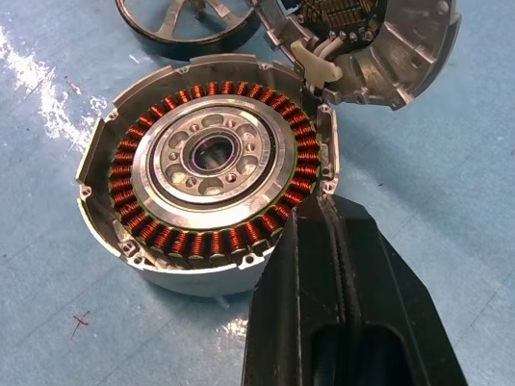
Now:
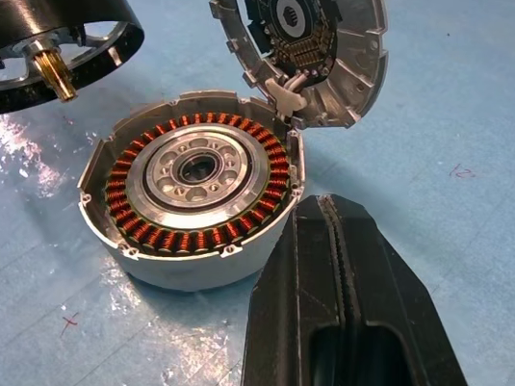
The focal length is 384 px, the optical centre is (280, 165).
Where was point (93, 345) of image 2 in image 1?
[106, 349]
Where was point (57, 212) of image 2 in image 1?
[63, 196]
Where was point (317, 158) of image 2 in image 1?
[351, 132]
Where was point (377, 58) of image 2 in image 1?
[446, 24]
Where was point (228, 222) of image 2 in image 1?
[248, 221]
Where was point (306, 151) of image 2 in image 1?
[339, 127]
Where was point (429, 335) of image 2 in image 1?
on the gripper
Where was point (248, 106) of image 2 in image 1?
[271, 72]
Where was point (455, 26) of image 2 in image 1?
out of view
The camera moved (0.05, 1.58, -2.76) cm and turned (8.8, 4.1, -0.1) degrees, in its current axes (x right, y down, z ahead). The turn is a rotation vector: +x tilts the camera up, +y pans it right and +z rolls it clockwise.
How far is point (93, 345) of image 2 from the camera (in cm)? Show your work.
Same point in image 1: (106, 349)
Lens distortion: small
Corrected for the turn = (106, 349) rotated by (-8.8, -4.1, 0.1) degrees = (52, 437)
Disparity in y = 437 - 345 = 92 px
Pixels from centre = 437 - 165 = 272 px
Depth = (focal length * move down - pixels from centre * move ahead) / disparity = (384 * 1.58 - 272 * (-2.76)) / 92 = (606.72 - (-750.72)) / 92 = 1357.44 / 92 = 14.8 cm
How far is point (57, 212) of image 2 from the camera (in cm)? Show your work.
Same point in image 1: (63, 196)
Lens distortion: small
Corrected for the turn = (63, 196) rotated by (-8.8, -4.1, 0.1) degrees = (19, 259)
Disparity in y = 259 - 212 = 47 px
Pixels from centre = 259 - 165 = 94 px
Depth = (focal length * move down - pixels from centre * move ahead) / disparity = (384 * 1.58 - 94 * (-2.76)) / 47 = (606.72 - (-259.44)) / 47 = 866.16 / 47 = 18.4 cm
